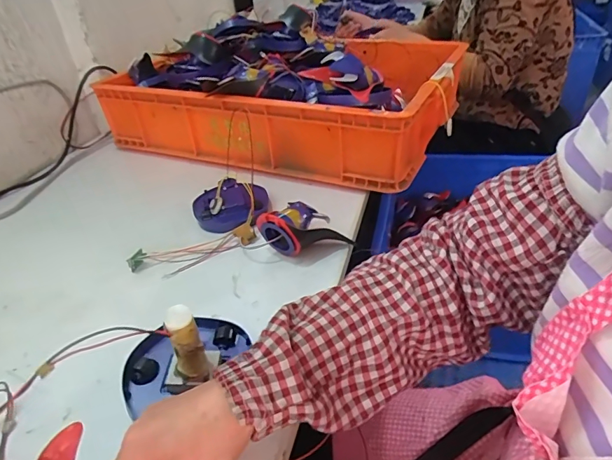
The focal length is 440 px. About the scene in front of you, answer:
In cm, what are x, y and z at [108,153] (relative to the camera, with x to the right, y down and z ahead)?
(-37.7, -14.5, 83.6)

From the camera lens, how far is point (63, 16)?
778mm

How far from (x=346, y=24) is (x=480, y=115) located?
1.469 ft

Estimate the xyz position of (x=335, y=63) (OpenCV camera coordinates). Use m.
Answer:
(0.041, -0.237, 0.622)

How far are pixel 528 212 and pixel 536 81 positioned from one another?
85.6 cm

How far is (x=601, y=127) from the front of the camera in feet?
0.878

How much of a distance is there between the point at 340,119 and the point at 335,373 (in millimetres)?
386

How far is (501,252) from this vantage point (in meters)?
0.314

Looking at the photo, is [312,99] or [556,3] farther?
[556,3]

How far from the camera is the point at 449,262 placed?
0.336 meters

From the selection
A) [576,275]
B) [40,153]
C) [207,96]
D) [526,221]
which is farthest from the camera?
[40,153]

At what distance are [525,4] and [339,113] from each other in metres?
0.586

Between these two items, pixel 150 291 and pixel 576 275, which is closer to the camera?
pixel 576 275

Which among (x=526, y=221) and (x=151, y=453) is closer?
(x=151, y=453)

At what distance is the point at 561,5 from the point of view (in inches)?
36.00

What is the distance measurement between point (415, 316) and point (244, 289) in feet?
0.756

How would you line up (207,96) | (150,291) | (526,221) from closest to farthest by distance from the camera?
1. (526,221)
2. (150,291)
3. (207,96)

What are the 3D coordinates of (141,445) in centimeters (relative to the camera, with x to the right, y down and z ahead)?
(-10.0, 13.1, 26.5)

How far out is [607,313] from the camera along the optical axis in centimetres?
23.1

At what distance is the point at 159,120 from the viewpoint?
2.494ft

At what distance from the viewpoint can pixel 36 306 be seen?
0.484 meters

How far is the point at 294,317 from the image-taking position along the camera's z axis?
1.095 feet

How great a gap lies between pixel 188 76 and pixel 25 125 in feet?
0.960
